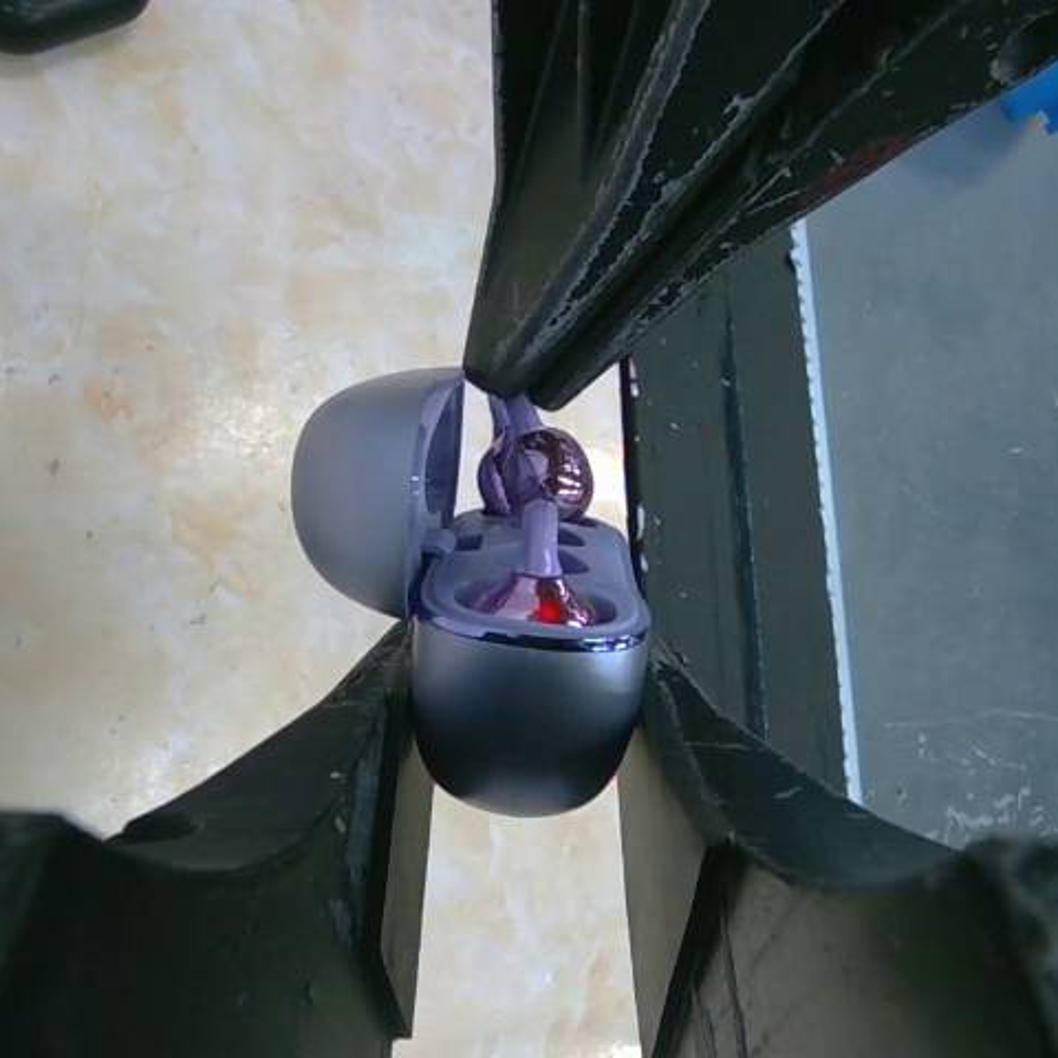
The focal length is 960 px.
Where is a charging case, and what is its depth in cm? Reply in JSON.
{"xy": [523, 688], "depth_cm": 10.0}
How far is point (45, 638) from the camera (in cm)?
26.9
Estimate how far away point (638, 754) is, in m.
0.093
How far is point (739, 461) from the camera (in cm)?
44.5
